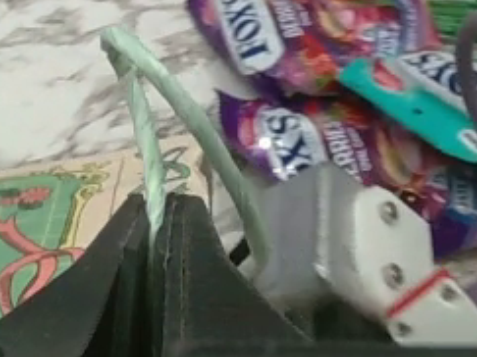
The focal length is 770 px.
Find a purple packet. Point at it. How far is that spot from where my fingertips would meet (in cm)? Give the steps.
Where the fingertips would meet: at (160, 212), depth ≈ 14.9 cm
Purple packet: at (289, 38), depth ≈ 49.1 cm
Forward = object depth - fingertip depth = 49.1 - 14.9 = 34.2 cm
Right of the fingertips ≈ 6.6 cm
Down from the fingertips ≈ -6.8 cm
Straight-line distance = √(forward² + right² + down²) = √(34.2² + 6.6² + (-6.8)²) = 35.5 cm
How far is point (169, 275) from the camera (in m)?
0.100
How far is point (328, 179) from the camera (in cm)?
19.5
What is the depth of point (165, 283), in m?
0.098
